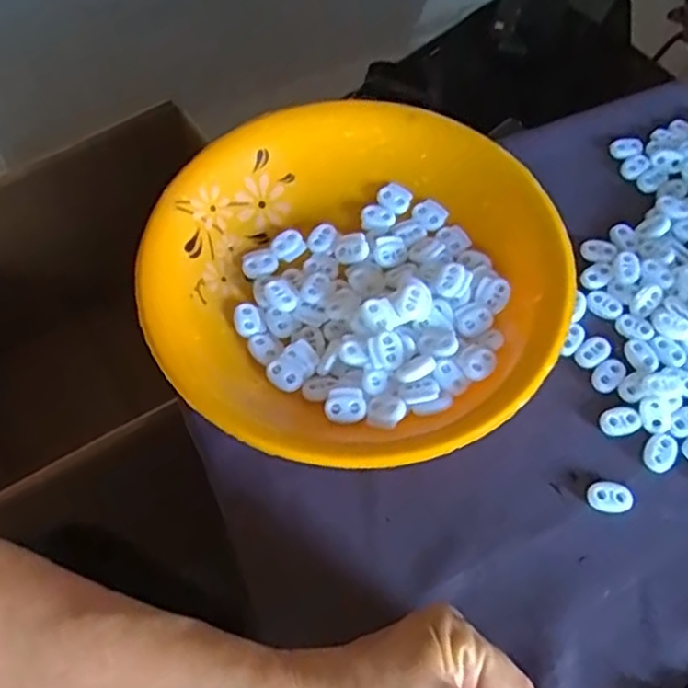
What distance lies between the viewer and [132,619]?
271 mm

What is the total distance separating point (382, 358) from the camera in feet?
1.24

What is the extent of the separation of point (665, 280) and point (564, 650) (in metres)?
0.23

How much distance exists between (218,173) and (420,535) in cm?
25.2

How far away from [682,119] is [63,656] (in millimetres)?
509

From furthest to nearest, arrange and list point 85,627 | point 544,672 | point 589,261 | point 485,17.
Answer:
point 485,17 → point 589,261 → point 544,672 → point 85,627

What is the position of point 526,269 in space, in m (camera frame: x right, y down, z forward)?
(0.108, -0.044, 0.408)

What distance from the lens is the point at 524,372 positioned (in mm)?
367

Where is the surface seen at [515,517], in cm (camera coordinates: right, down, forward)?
(9.0, 9.1, 36.1)

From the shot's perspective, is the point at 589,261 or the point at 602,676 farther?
the point at 589,261

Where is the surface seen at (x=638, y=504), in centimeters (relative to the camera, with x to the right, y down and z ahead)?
(15.7, 8.6, 36.7)

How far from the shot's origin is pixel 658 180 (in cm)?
47.0

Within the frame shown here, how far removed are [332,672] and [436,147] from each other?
0.32 m

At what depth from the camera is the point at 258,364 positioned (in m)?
0.39

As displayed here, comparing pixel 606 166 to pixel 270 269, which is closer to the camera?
pixel 270 269

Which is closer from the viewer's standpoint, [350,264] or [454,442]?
[454,442]

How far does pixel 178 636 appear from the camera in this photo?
269 mm

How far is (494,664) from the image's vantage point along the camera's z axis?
28.6cm

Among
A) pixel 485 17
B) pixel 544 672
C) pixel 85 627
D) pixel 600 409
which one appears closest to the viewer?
pixel 85 627

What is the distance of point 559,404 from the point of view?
390 mm

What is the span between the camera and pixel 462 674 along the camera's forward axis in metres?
0.28

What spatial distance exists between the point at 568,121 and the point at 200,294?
29.7 cm

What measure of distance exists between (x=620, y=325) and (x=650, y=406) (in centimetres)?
5.5
